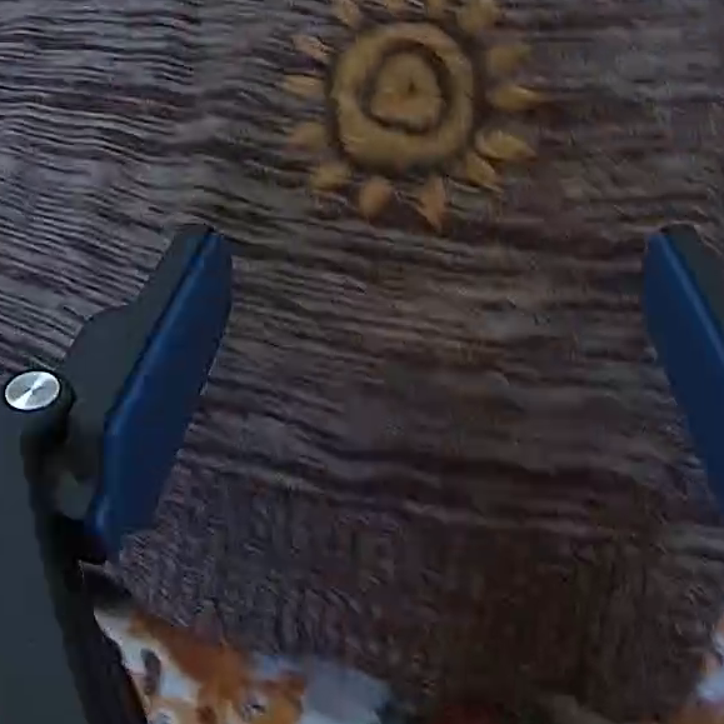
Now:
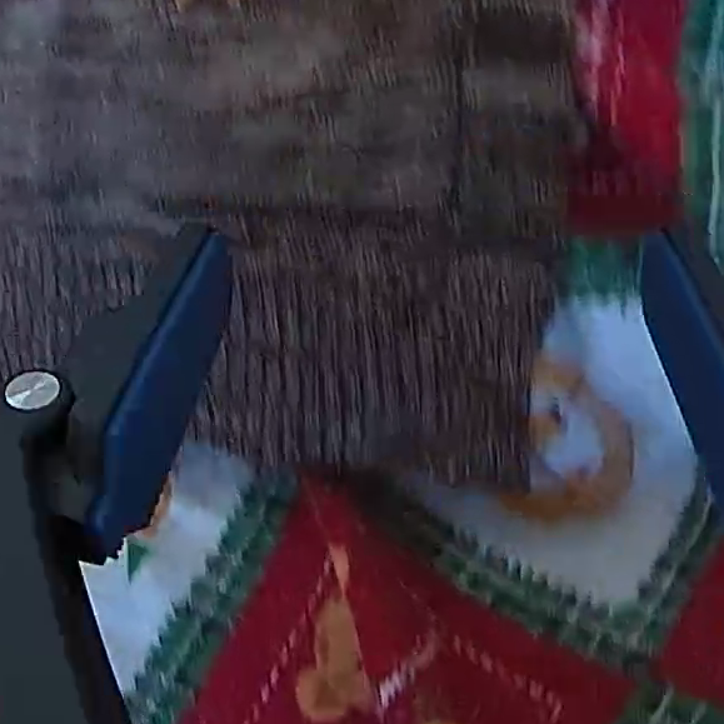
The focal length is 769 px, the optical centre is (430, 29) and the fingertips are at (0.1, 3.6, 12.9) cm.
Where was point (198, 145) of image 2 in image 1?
[383, 383]
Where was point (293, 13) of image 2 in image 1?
[505, 248]
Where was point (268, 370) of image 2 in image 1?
[440, 614]
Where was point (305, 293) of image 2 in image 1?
[498, 550]
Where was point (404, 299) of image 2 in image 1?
[608, 564]
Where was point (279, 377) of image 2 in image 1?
[452, 620]
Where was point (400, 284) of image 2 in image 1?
[605, 549]
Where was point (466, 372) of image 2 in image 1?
[654, 627]
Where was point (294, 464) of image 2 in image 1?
[445, 691]
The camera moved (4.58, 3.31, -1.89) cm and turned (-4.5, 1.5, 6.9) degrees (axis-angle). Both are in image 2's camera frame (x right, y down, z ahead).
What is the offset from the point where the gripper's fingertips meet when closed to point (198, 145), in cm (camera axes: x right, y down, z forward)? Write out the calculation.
In image 1: (383, 383)
Lens distortion: large, but it mostly cancels out here
With the camera's turn undone = (383, 383) rotated by (4.5, -1.5, -6.9) degrees = (403, 317)
Shift in x = 403 − 198 = 205 px
Pixels from centre = 403 − 430 = -27 px
Depth = (focal length × move right − pixels from centre × move ahead) / shift = (769 × 4.58 − (-27) × (-1.89)) / 205 = (3522.02 − 51.03) / 205 = 3470.99 / 205 = 16.9 cm
Right of the camera ≈ -5.3 cm
Down from the camera ≈ 2.7 cm
From the fingertips = (right, down, depth) − fingertips = (-5.3, 2.7, 16.9) − (0.1, 3.6, 12.9) = (-5.4, -0.9, 4.0) cm
Between the fingers? no
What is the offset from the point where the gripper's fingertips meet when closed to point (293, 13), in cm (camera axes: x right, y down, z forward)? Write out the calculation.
In image 1: (505, 248)
Lens distortion: small
With the camera's turn undone = (505, 248) rotated by (4.5, -1.5, -6.9) degrees = (505, 175)
Shift in x = 505 − 293 = 212 px
Pixels from centre = 505 − 430 = 75 px
Depth = (focal length × move right − pixels from centre × move ahead) / shift = (769 × 4.58 − 75 × (-1.89)) / 212 = (3522.02 − (-141.75)) / 212 = 3663.77 / 212 = 17.3 cm
Right of the camera = (x − centre x) × depth / focal length = (293 − 430) × 17.3 / 769 = -3.1 cm
Down from the camera = (y − centre y) × depth / focal length = (13 − 29) × 17.3 / 769 = -0.4 cm
From the fingertips = (right, down, depth) − fingertips = (-3.1, -0.4, 17.3) − (0.1, 3.6, 12.9) = (-3.2, -4.0, 4.4) cm
Between the fingers? no
